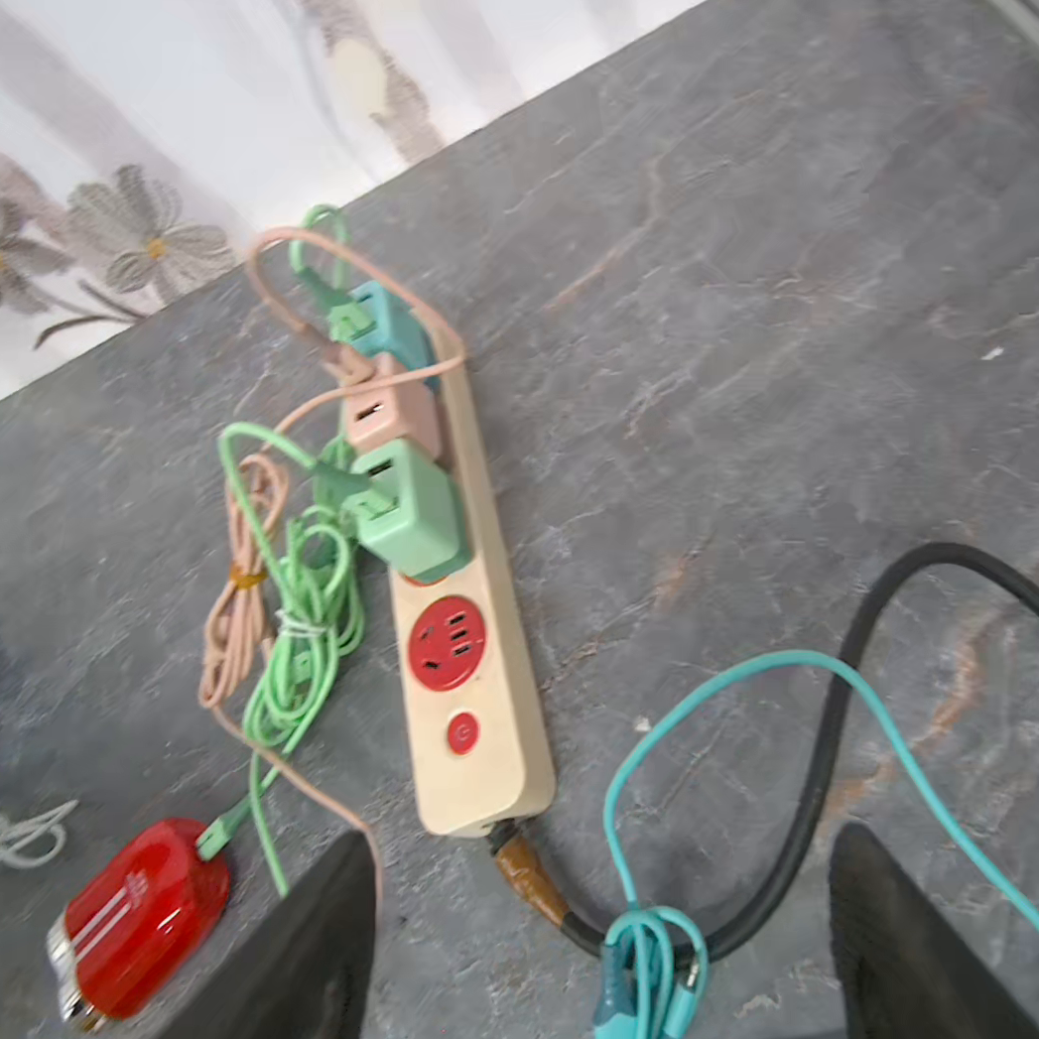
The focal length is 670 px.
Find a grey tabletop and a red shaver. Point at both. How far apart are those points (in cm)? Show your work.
Grey tabletop: pixel (859, 378), depth ~ 29.3 cm
Red shaver: pixel (145, 914), depth ~ 27.4 cm
Difference across the image ~ 36.5 cm
Depth difference = 29.3 - 27.4 = 1.9 cm
Distance = sqrt(difference across the image**2 + depth difference**2) = sqrt(36.5**2 + 1.9**2) = 36.5 cm
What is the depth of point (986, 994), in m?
0.066
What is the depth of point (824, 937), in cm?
21.9
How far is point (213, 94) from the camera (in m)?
0.439
